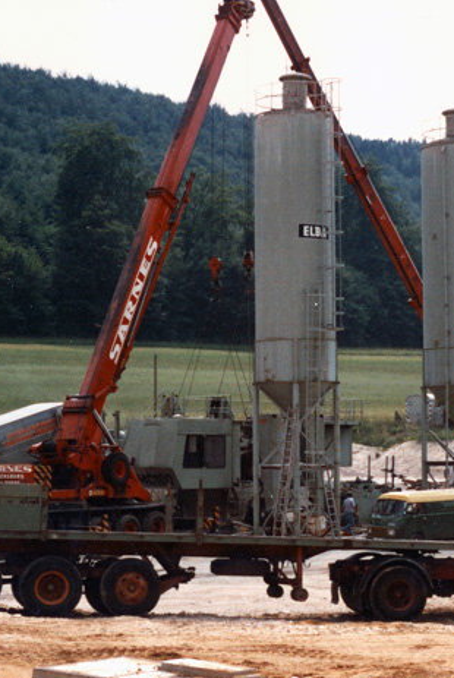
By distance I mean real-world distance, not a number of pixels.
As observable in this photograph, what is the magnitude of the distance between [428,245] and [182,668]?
22.8 metres

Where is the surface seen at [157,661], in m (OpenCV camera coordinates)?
(-0.81, 3.76, 15.44)

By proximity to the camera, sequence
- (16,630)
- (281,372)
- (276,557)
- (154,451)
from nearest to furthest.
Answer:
1. (16,630)
2. (276,557)
3. (281,372)
4. (154,451)

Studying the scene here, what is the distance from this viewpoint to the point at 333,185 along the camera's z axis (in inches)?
1082

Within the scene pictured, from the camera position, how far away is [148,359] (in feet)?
262

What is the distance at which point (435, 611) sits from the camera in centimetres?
2354

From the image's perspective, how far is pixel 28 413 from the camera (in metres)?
40.2

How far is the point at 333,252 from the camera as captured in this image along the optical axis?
27353 millimetres

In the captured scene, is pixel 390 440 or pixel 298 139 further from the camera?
pixel 390 440

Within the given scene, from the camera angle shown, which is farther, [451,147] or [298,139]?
[451,147]

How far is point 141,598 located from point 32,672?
8.12 meters

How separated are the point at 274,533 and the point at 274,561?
11.3 feet

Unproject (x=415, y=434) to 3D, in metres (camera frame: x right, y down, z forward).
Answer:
(8.20, 4.15, 57.68)

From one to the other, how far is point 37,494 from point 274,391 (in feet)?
24.0

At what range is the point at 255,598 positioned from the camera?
2586cm

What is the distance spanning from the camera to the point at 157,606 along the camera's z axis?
24597mm

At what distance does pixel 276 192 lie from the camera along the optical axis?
2755 centimetres

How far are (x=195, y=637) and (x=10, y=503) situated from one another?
4.88m

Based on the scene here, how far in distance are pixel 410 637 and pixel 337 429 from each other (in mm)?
9033

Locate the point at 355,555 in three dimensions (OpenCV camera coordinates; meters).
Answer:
(2.13, 3.60, 21.95)

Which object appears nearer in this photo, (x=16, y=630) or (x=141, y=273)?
(x=16, y=630)

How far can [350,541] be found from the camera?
21722 mm

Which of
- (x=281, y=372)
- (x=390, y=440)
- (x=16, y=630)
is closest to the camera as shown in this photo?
(x=16, y=630)
